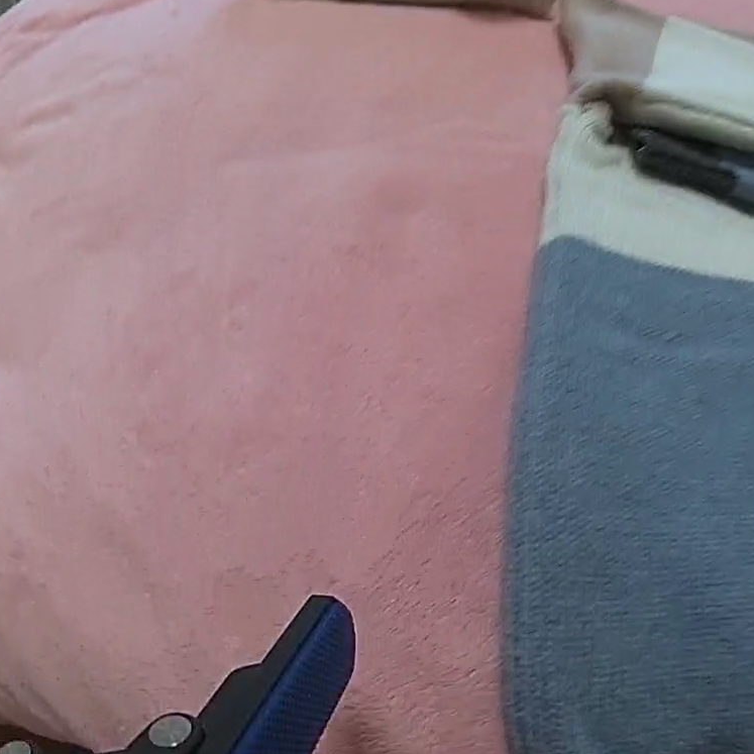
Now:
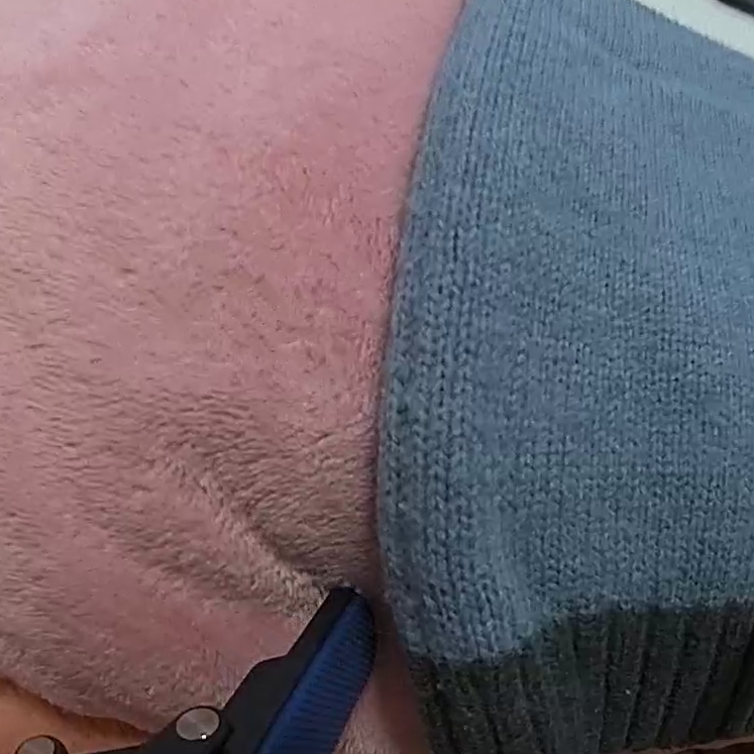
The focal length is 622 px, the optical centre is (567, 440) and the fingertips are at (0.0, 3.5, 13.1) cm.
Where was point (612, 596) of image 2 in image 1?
out of view
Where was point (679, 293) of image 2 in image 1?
[699, 549]
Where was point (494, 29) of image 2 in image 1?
[548, 363]
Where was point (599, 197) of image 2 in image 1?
[638, 487]
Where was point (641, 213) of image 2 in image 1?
[672, 490]
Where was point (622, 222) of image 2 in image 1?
[657, 502]
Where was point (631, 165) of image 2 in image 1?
[663, 449]
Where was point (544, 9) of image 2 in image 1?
[586, 322]
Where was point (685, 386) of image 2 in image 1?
[706, 616]
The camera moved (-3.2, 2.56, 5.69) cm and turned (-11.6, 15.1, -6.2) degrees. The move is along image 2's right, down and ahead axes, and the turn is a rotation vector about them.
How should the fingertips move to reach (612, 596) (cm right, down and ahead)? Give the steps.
Same point in image 1: out of view, so can't triangulate
Depth by eye: about 10.2 cm
Right of the camera = (x - centre x) * depth / focal length = (612 - 567) * 10.2 / 622 = 0.7 cm
Down from the camera = (y - centre y) * depth / focal length = (596 - 440) * 10.2 / 622 = 2.6 cm
Offset = (right, down, depth) - fingertips = (0.7, 2.6, 10.2) - (0.0, 3.5, 13.1) = (0.7, -0.9, -2.9) cm
Between the fingers? maybe
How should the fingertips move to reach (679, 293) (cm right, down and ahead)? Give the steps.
Same point in image 1: (699, 549)
Lens distortion: small
Corrected for the turn = (699, 549) rotated by (11.6, -15.1, 6.2) degrees = (527, 425)
Disparity in x = 527 - 679 = -152 px
Pixels from centre = 527 - 567 = -40 px
Depth = (focal length * move right - pixels from centre * move ahead) / disparity = (622 * (-3.2) - (-40) * 5.69) / (-152) = (-1990.4 - (-227.6)) / (-152) = -1762.8 / (-152) = 11.6 cm
Right of the camera = (x - centre x) * depth / focal length = (679 - 567) * 11.6 / 622 = 2.1 cm
Down from the camera = (y - centre y) * depth / focal length = (293 - 440) * 11.6 / 622 = -2.7 cm
Offset = (right, down, depth) - fingertips = (2.1, -2.7, 11.6) - (0.0, 3.5, 13.1) = (2.1, -6.2, -1.5) cm
Between the fingers? no
